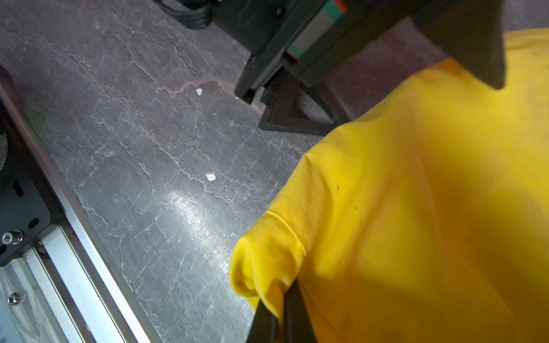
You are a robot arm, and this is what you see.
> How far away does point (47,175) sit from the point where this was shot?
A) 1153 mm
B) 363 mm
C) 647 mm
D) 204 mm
D
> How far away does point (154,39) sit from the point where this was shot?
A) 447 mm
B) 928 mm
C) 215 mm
C
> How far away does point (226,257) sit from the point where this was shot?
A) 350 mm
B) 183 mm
B
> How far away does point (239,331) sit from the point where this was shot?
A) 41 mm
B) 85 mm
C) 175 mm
C
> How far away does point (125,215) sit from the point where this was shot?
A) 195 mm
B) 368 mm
A
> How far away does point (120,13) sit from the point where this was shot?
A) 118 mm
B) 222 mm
B
